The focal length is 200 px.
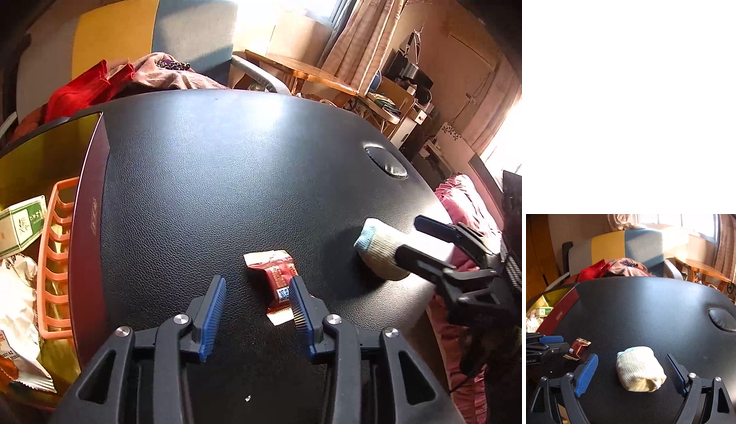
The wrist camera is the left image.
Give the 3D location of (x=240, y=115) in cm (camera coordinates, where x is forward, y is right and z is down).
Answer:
(31.0, -2.9, -19.6)

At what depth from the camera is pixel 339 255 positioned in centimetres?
19.4

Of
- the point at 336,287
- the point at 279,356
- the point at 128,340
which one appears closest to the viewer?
the point at 128,340

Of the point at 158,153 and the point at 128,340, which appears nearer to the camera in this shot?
the point at 128,340

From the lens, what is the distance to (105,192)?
6.41 inches

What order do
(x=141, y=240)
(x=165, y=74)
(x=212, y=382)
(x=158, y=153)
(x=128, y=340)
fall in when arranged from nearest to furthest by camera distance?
(x=128, y=340) < (x=212, y=382) < (x=141, y=240) < (x=158, y=153) < (x=165, y=74)

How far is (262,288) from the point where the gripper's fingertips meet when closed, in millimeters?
29

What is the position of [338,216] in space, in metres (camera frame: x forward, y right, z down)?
(0.226, 0.097, -0.014)

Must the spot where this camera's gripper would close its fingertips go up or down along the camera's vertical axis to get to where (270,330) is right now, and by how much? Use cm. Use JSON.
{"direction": "down", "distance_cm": 4.3}

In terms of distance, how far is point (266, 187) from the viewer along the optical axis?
221 millimetres

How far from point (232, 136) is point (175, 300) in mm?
226

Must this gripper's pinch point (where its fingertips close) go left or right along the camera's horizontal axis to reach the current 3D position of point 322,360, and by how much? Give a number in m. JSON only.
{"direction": "right", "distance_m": 0.027}

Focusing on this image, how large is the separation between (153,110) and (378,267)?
399 millimetres

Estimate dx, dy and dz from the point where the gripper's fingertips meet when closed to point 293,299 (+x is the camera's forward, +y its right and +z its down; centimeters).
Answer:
(-2.6, 2.1, 0.5)

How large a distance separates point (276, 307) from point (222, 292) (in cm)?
5.7

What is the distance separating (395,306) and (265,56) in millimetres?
1164

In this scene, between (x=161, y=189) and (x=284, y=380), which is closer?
(x=284, y=380)

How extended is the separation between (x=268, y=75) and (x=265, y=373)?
2.608 ft

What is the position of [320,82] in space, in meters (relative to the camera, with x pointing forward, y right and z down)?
(0.731, 0.299, -0.687)

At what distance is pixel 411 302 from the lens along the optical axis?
18.3cm

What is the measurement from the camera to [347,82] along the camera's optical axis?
1.12m

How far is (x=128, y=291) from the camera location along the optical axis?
0.407ft

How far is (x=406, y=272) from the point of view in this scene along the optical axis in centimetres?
15.5

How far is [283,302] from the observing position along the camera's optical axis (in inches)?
5.24

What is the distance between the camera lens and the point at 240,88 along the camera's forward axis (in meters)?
1.08

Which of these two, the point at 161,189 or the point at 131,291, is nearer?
the point at 131,291
